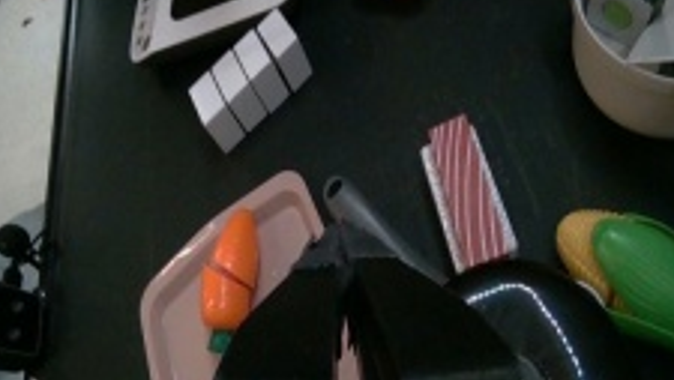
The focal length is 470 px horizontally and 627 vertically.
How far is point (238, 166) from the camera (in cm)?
41.0
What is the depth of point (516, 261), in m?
0.26
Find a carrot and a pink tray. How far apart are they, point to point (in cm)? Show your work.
Carrot: pixel (229, 273), depth ≈ 33.1 cm
Pink tray: pixel (181, 348), depth ≈ 35.9 cm
Gap in the image plane ≈ 6.3 cm
Depth gap = 35.9 - 33.1 = 2.8 cm
Straight-line distance = √(gap in the image plane² + depth gap²) = √(6.3² + 2.8²) = 6.9 cm
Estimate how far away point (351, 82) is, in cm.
39.9
